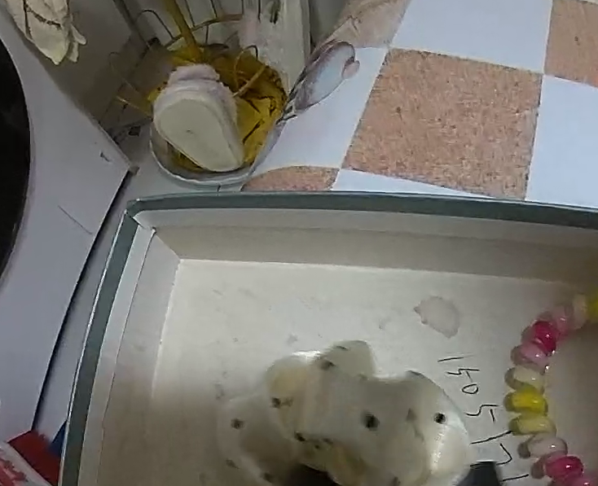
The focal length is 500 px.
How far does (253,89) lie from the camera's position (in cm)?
90.6

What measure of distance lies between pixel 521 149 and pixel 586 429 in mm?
100

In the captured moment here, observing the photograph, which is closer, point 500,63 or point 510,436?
point 510,436

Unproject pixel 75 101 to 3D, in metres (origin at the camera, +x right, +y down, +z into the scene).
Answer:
(-0.399, -0.262, 0.804)

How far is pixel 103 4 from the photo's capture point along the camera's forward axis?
103.5cm

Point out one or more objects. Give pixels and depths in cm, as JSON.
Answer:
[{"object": "shallow cream box", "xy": [138, 314], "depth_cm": 14.5}, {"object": "gold rack", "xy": [187, 29], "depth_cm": 82.8}, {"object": "cream polka-dot scrunchie", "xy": [367, 444], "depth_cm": 8.9}]

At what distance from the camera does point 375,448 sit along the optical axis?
89mm

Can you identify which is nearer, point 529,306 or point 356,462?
point 356,462

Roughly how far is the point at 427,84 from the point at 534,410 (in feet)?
0.427

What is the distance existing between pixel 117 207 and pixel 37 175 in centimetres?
24.7

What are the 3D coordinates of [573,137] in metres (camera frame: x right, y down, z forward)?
(0.097, -0.043, 0.163)

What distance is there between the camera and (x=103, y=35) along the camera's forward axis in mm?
1068

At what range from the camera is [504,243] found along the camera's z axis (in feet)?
0.426

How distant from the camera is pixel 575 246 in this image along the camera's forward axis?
12.2 cm

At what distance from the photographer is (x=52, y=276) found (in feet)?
2.694

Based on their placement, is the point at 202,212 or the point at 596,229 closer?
the point at 596,229

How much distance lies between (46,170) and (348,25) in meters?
0.705

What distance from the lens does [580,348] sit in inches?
4.87
